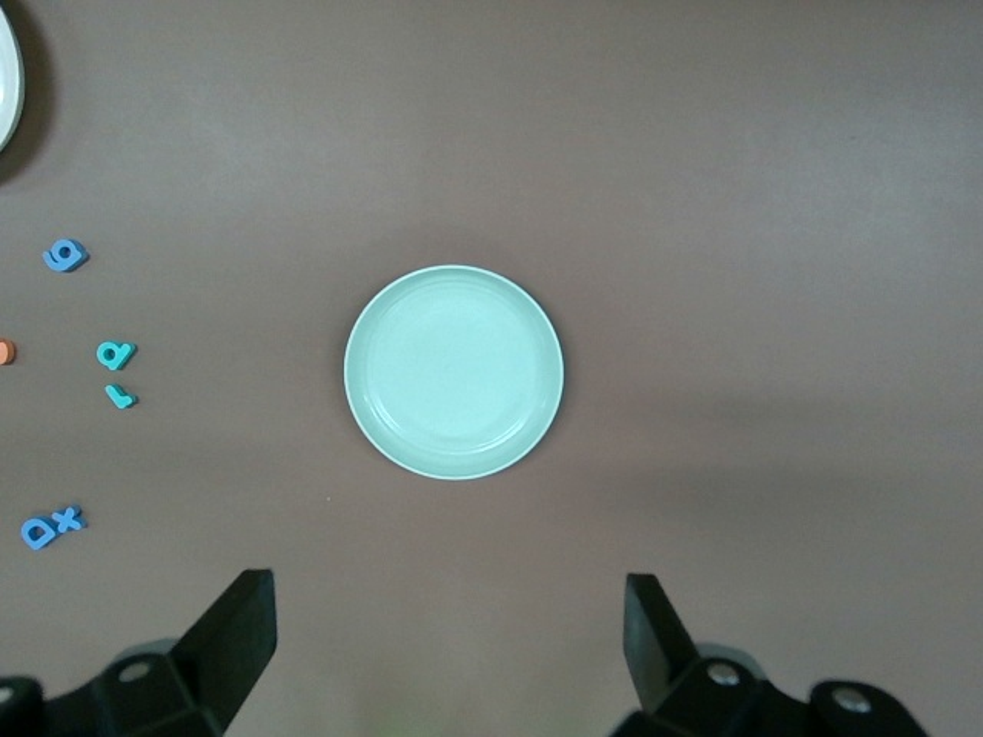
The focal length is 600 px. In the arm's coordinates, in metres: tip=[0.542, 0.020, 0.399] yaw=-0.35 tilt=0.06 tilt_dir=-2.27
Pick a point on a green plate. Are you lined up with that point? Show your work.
Green plate: at (452, 356)
Spot straight below the gripper: (488, 360)
Gap right in the image ~ -0.033 m
Gap up in the image ~ 0.004 m
Image right, in the arm's axes = (cos(yaw), sin(yaw)) = (cos(-0.35), sin(-0.35)) = (0.939, -0.343)
Image up, in the arm's axes = (-sin(yaw), cos(yaw)) = (0.343, 0.939)
Move = gap right * image right + gap up * image up = -0.033 * (0.939, -0.343) + 0.004 * (0.343, 0.939) = (-0.030, 0.015) m
New position = tip + move = (0.542, 0.020) + (-0.030, 0.015) = (0.512, 0.035) m
Distance to move = sqrt((-0.030)**2 + 0.015**2) = 0.034 m
Lined up (within 0.02 m)? 0.034 >= 0.02, so no
